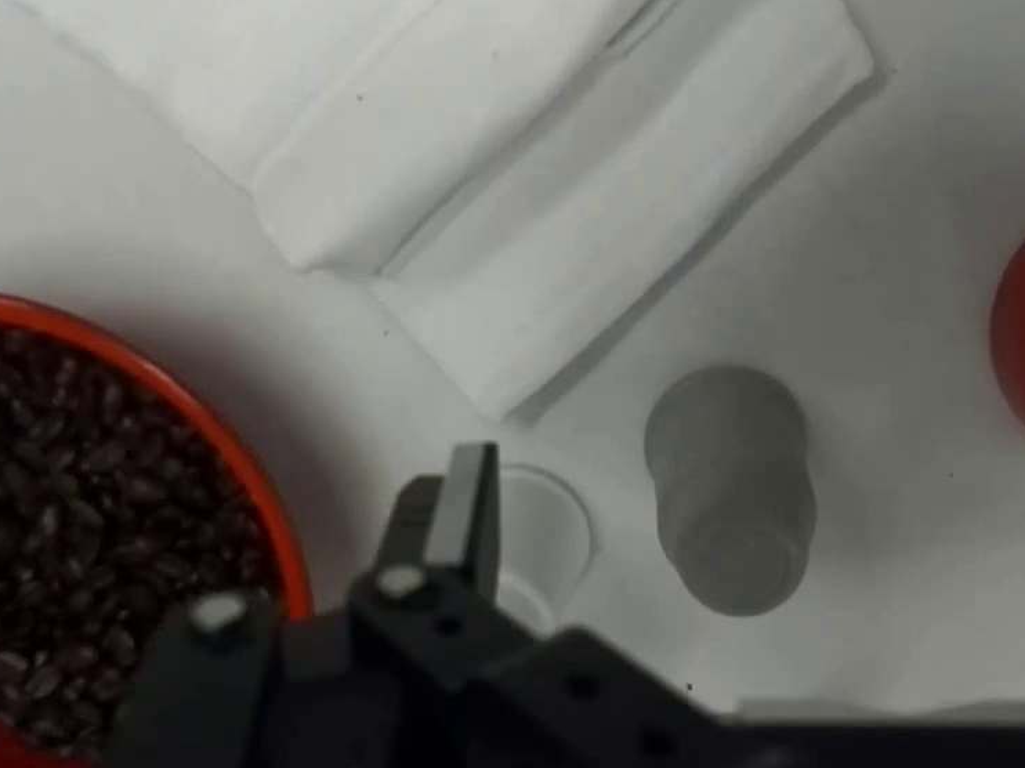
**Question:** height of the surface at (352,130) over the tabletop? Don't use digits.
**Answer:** Three centimetres

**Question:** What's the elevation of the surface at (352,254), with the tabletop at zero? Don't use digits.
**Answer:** Three centimetres

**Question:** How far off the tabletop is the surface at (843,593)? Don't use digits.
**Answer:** Zero centimetres

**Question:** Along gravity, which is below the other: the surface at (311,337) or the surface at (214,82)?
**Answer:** The surface at (311,337)

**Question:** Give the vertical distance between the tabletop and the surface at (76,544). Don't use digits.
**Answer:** Two centimetres

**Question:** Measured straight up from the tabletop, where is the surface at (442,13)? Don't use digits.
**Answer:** Three centimetres

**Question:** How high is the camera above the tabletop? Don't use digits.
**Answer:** Twenty-seven centimetres

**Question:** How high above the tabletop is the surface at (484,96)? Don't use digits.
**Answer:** Three centimetres

